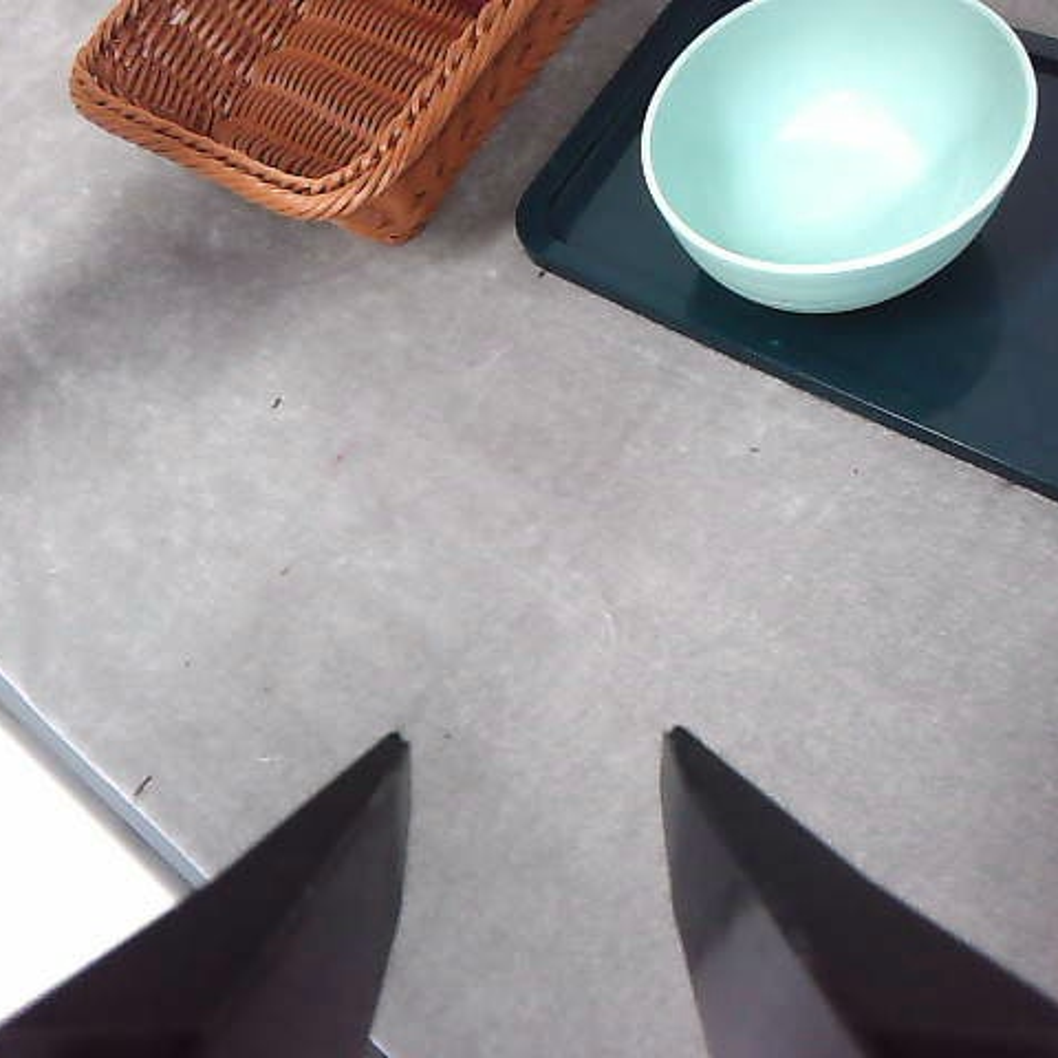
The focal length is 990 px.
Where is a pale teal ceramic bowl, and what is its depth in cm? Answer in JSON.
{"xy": [834, 144], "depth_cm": 36.9}
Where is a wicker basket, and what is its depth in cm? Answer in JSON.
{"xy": [344, 111], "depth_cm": 45.6}
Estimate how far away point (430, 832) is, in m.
0.323
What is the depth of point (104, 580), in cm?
40.2
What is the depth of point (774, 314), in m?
0.360
